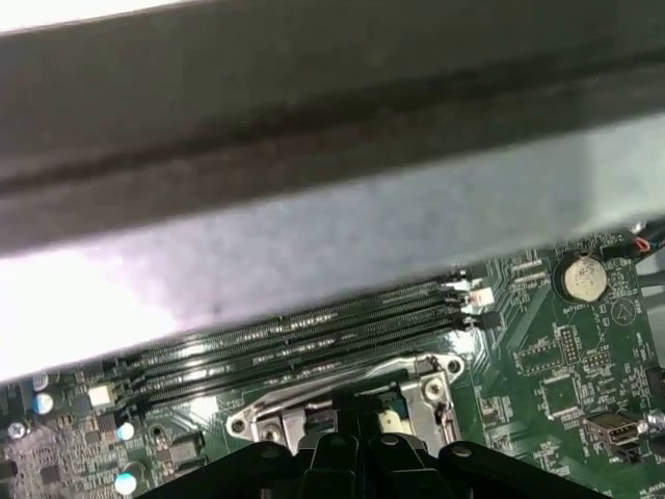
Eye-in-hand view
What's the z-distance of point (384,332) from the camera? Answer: 176mm.
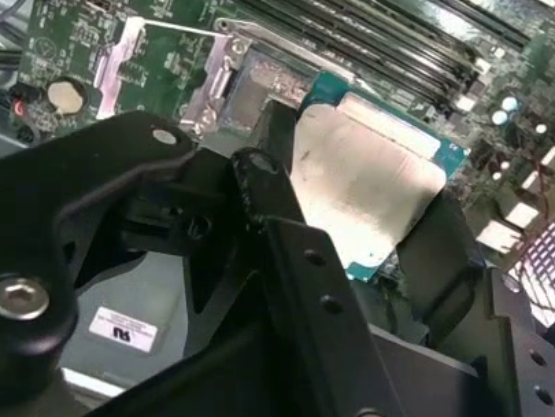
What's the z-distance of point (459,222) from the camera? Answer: 137mm.
